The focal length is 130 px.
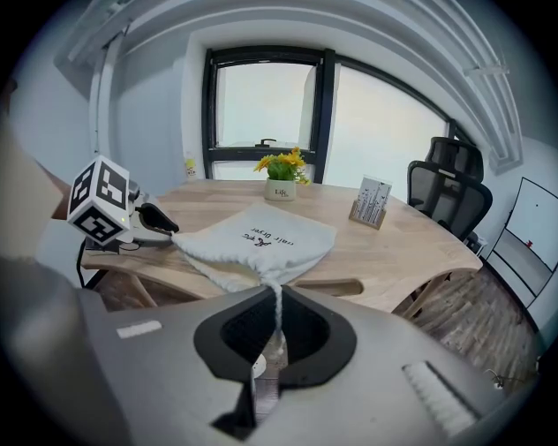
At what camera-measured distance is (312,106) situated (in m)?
0.812

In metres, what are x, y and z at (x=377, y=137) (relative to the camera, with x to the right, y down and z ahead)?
(0.851, -0.740, 0.872)

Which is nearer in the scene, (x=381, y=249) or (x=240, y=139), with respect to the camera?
(x=381, y=249)

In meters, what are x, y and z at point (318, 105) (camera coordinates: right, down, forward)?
(0.289, -0.868, 0.769)

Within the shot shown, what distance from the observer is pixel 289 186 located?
0.471 metres

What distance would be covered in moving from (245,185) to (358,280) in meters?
0.653

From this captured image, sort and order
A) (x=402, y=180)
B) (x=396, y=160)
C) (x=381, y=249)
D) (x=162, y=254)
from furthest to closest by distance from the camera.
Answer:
(x=402, y=180), (x=396, y=160), (x=381, y=249), (x=162, y=254)

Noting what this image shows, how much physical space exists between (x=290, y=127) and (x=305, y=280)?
1107 millimetres

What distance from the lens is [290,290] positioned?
0.324ft

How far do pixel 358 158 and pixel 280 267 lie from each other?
1.203 meters

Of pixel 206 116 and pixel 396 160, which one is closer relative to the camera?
pixel 206 116

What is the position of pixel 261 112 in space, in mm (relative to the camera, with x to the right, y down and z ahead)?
(-135, -855, 850)

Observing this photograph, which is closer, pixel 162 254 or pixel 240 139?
pixel 162 254

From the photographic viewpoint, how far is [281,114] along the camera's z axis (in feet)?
2.818

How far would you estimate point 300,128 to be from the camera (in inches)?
36.04

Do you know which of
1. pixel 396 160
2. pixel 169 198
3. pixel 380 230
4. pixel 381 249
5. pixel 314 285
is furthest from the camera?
pixel 396 160

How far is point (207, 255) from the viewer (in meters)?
0.208

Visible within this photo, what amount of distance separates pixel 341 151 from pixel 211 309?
1221 millimetres

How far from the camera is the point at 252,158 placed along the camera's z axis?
980mm

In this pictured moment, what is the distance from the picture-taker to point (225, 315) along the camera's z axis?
0.063 metres

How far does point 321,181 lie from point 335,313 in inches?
42.48

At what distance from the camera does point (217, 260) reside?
20.4cm
